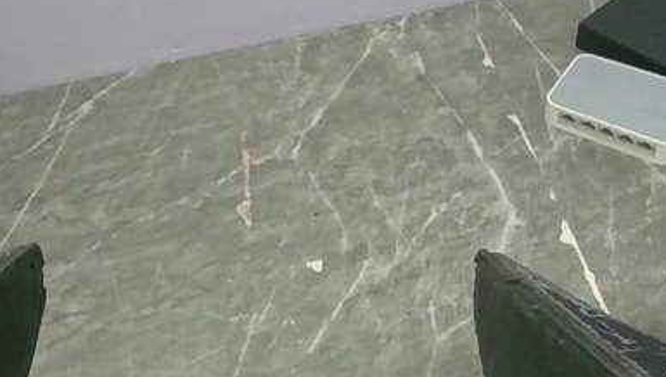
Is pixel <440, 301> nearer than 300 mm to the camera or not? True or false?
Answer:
false
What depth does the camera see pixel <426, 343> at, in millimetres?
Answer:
491 mm
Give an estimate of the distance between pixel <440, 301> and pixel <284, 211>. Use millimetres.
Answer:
141 mm
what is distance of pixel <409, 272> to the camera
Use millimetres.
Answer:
529 mm
